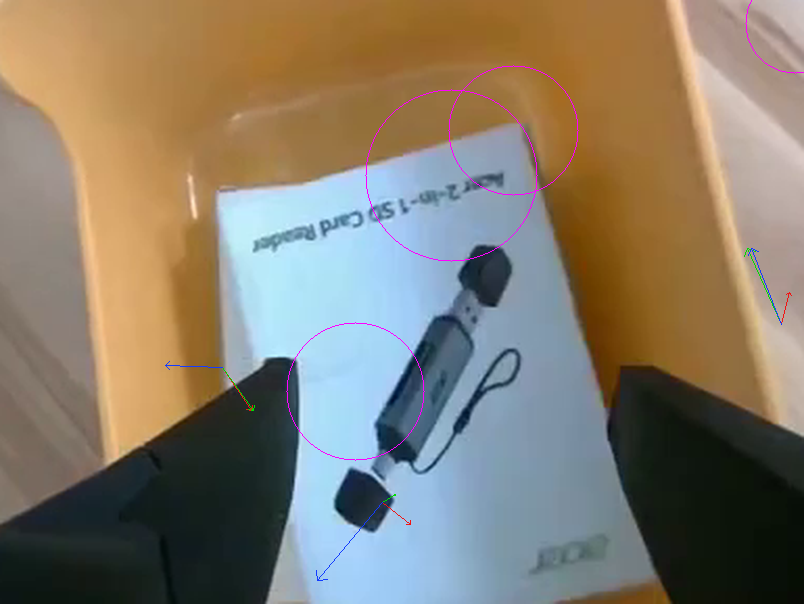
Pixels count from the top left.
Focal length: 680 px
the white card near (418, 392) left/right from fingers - 0.6 centimetres left
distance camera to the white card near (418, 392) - 18.1 centimetres
